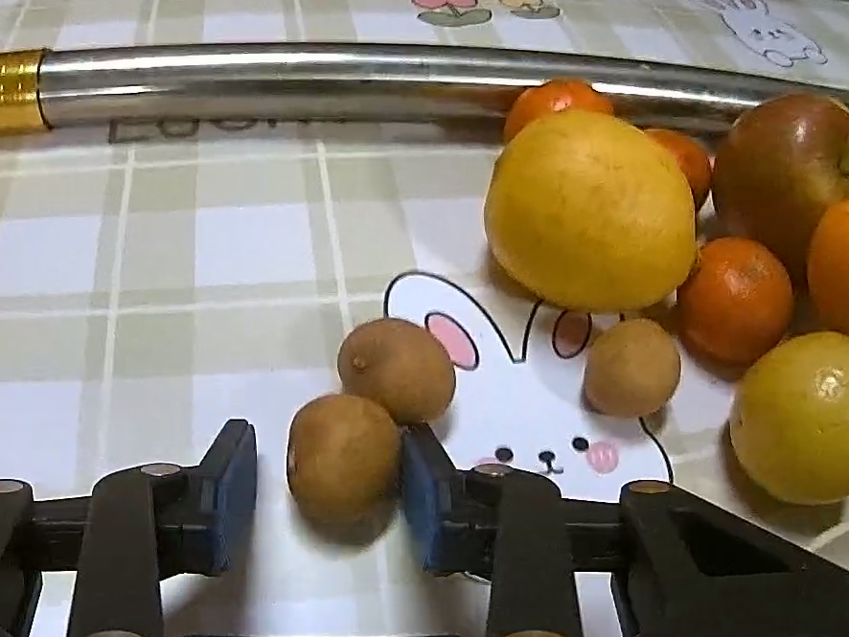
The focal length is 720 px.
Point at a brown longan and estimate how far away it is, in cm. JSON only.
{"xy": [343, 457], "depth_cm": 14.3}
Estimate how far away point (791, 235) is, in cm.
18.1
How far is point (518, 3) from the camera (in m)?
0.33
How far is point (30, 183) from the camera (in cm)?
23.0
